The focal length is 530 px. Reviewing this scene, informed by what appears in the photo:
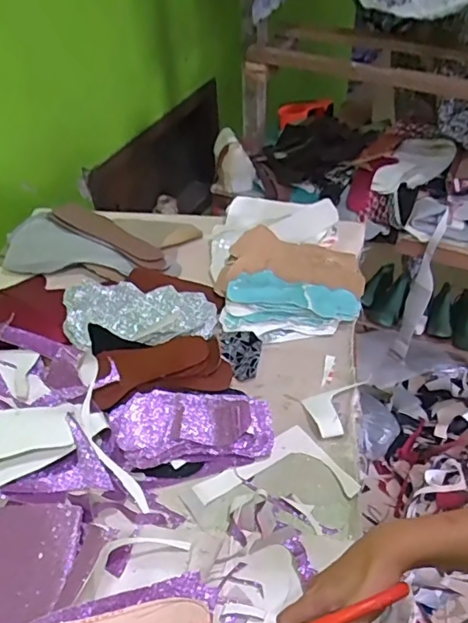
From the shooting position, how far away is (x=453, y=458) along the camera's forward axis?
1468mm

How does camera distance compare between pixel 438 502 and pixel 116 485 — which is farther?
pixel 438 502

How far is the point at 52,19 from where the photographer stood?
1.679 m

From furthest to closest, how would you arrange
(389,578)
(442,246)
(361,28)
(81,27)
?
(81,27), (361,28), (442,246), (389,578)

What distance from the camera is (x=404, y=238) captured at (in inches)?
48.15

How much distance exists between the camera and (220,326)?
82.3cm

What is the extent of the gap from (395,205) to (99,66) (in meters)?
1.025

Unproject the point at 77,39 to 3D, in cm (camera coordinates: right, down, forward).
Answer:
(-43.6, -73.4, 170.3)

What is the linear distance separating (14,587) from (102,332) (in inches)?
13.84

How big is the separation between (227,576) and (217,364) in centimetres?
29.4

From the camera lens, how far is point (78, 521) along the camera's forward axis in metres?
0.549

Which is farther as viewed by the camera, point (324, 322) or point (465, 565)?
point (324, 322)

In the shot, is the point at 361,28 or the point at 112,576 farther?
the point at 361,28

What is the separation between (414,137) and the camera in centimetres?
141.1

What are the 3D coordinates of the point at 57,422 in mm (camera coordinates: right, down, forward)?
(-213, 137, 634)

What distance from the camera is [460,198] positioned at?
1229 millimetres

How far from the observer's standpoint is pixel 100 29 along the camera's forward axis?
1.674m

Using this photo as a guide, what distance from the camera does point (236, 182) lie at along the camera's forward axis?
4.480 ft

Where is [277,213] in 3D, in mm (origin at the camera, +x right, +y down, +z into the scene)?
(75, -156, 960)

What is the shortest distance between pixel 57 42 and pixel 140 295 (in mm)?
1188

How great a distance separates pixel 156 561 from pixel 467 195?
3.425 feet

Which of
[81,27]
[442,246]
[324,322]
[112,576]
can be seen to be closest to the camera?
[112,576]

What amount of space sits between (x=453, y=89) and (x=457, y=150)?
0.201m
